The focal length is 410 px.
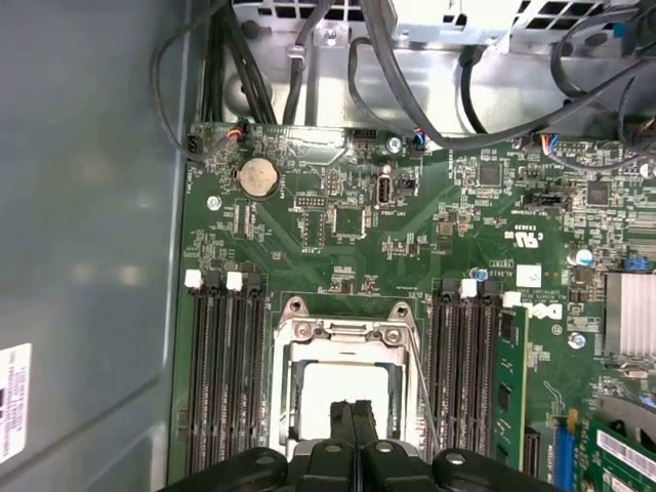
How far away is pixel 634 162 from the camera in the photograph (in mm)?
214

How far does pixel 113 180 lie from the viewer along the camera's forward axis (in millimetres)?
153

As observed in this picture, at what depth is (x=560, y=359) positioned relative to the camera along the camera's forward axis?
211 millimetres

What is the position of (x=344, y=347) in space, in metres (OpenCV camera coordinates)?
(0.009, 0.049, 0.205)

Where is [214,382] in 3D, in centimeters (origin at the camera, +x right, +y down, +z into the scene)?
(-5.8, 6.8, 20.9)

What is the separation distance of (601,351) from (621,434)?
0.168 feet

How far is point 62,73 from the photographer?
12.2cm

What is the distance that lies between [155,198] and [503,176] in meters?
0.177

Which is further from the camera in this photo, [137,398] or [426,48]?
[426,48]

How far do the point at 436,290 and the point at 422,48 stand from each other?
13.7cm

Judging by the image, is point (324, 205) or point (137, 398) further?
point (324, 205)

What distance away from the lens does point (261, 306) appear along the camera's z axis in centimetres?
21.1

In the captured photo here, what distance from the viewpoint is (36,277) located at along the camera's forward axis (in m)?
0.114

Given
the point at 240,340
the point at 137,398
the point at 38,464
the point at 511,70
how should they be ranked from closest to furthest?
1. the point at 38,464
2. the point at 137,398
3. the point at 240,340
4. the point at 511,70

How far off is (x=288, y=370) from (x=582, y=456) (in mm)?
146

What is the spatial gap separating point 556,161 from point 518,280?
2.63 inches

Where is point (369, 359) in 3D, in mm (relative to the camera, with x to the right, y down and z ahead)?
(22, 55, 204)

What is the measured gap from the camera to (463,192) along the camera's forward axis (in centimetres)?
21.5

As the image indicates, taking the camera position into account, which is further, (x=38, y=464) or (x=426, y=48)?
(x=426, y=48)

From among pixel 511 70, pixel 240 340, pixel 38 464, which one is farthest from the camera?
pixel 511 70

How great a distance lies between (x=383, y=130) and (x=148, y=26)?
0.396 ft

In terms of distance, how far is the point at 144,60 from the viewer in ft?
0.563

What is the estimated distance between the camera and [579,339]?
0.685ft
